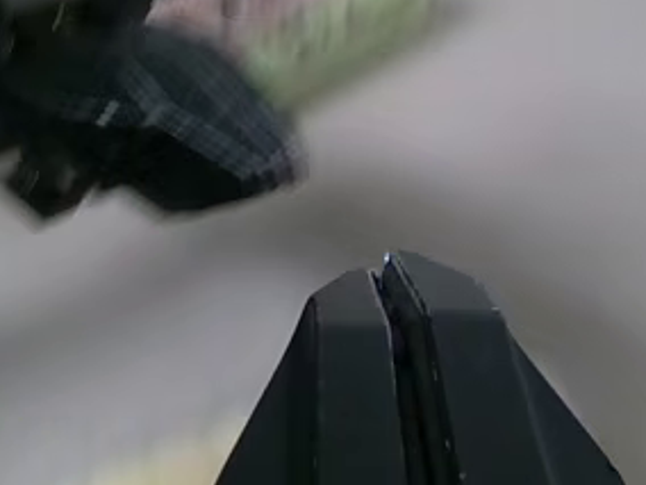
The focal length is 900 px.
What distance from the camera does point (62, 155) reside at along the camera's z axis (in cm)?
18.0

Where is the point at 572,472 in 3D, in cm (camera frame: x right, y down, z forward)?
(1.8, 1.7, 6.7)

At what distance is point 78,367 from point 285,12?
0.185 meters

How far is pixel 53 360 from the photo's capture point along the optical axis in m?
0.332

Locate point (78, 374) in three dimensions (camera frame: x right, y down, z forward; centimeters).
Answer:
(-8.8, 4.7, 32.0)

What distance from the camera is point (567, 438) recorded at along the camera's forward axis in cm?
6.9

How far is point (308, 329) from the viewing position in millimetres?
78

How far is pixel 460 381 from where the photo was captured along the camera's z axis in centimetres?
7.1

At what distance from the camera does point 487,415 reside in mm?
68

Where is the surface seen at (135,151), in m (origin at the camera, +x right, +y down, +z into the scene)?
(-0.033, -0.016, 0.157)

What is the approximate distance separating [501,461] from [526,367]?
1.2 centimetres

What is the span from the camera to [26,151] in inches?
7.30

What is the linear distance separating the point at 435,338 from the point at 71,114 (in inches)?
4.30

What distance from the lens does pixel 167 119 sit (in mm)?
145

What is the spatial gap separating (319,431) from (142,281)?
300 mm

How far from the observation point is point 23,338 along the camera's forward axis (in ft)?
1.149
